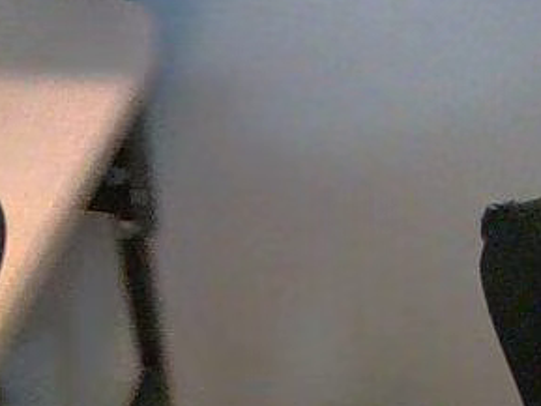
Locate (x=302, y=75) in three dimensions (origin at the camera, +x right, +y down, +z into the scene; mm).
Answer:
(20, -84, 512)

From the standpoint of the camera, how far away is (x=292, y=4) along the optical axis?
474mm

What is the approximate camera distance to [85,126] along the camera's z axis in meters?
0.317

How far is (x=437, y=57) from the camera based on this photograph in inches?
19.15

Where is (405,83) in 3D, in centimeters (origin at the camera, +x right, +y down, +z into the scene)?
(8.5, -7.7, 50.3)

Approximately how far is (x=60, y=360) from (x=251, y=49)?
46.8 centimetres

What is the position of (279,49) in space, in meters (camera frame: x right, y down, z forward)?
(0.005, -0.100, 0.499)

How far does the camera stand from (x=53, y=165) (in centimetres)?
29.8

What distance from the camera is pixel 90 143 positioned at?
31.0cm

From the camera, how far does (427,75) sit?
49.7 centimetres

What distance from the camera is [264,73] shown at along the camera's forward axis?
514 millimetres

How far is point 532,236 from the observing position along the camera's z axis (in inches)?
3.57

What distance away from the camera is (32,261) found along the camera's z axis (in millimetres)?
266
